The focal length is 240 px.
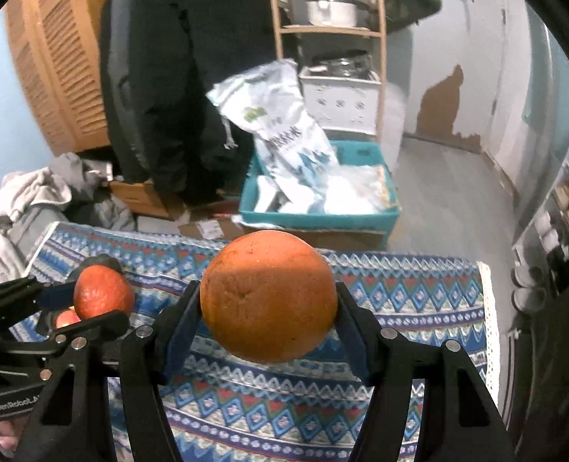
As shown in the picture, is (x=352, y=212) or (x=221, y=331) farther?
(x=352, y=212)

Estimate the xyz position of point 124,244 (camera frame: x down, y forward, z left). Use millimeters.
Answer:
(32, 439, 353)

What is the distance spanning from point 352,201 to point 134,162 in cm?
64.4

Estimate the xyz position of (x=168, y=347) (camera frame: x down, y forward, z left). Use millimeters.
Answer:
(40, 66, 39)

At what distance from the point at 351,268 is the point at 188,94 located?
514 millimetres

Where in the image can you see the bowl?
[98,262]

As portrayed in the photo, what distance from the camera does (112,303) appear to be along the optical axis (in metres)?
0.114

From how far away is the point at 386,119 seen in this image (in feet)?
2.890

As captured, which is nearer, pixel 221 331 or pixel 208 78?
pixel 221 331

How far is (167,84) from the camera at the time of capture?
413mm

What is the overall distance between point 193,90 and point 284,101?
0.223 meters

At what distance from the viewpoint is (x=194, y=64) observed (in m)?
0.422

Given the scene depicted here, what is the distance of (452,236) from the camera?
2.748 feet

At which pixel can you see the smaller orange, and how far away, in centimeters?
(104, 293), 11.2 centimeters

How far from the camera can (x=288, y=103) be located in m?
0.514

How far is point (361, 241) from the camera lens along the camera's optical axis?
1.722ft

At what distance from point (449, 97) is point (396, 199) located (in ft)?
4.050

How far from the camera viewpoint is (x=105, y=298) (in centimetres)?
11.1

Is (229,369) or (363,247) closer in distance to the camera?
(229,369)
